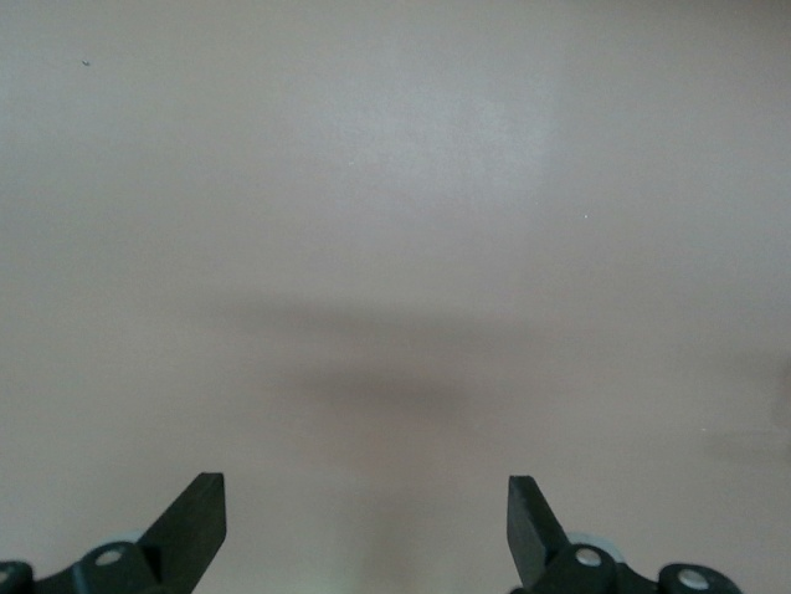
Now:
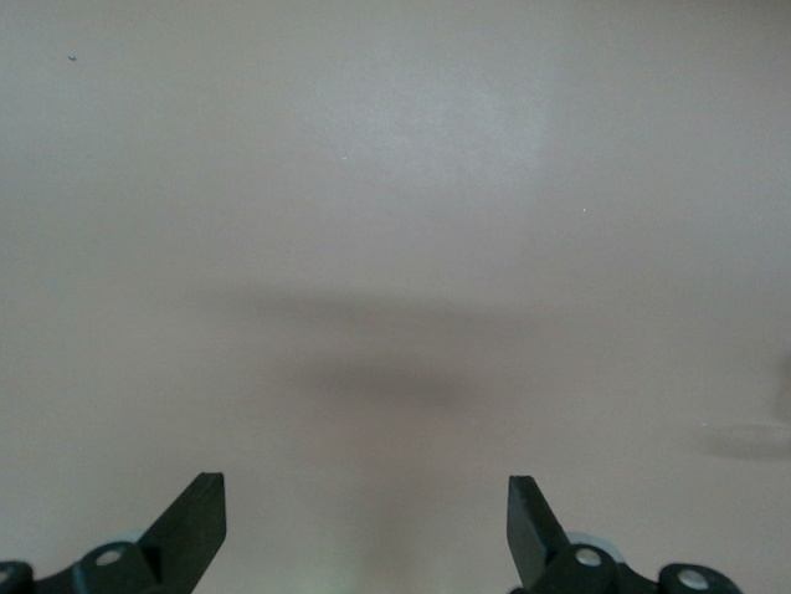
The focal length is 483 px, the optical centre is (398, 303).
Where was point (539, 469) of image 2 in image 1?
[539, 471]
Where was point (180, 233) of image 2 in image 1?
[188, 234]
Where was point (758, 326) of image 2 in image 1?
[756, 332]
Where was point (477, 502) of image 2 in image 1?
[478, 506]
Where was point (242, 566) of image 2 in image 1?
[242, 568]
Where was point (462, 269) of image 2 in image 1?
[465, 273]
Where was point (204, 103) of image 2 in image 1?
[214, 108]
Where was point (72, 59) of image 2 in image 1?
[86, 63]
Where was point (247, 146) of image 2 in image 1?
[256, 149]
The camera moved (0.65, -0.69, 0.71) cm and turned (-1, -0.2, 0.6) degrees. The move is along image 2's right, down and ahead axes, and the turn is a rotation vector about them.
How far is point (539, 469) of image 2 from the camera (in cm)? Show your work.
Match in image 1: (539, 471)
Lens distortion: small
With the camera's turn undone = (539, 471) rotated by (1, 0.2, -0.6) degrees = (542, 460)
Parallax in y = 460 − 469 = -9 px, too small to triangulate
Depth ≈ 60.9 cm
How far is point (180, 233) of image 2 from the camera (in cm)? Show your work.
Match in image 1: (188, 234)
Lens distortion: small
With the camera's turn undone = (188, 234) rotated by (1, 0.2, -0.6) degrees = (189, 228)
Parallax in x = 189 − 180 = 9 px, too small to triangulate
Depth ≈ 55.3 cm
